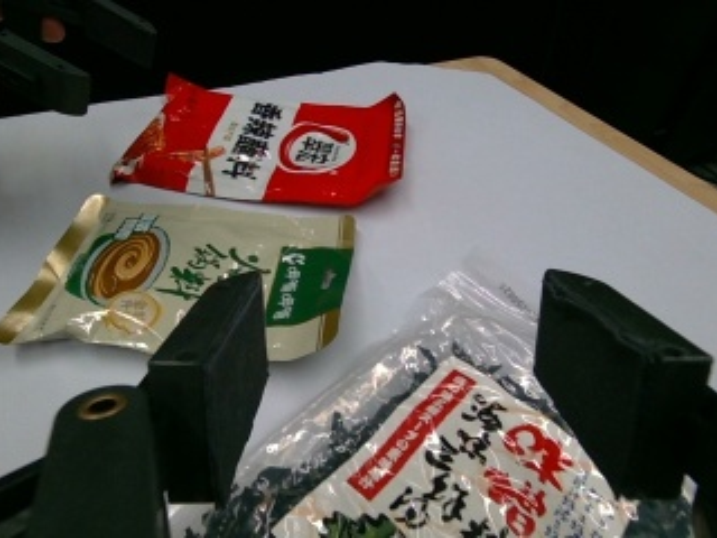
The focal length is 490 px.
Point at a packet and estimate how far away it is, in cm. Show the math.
Pixel: (229, 146)
Endpoints: (144, 132), (403, 155)
Size in the image = √((403 − 144)² + (155 − 132)²) = 260 px
True size ≈ 20.4 cm
Distance from the camera = focal length × true size / size in the image = 490 × 20.4 / 260 = 38.4 cm
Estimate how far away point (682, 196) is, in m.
0.406
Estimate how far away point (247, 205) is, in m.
0.357
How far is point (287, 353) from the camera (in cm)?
24.7
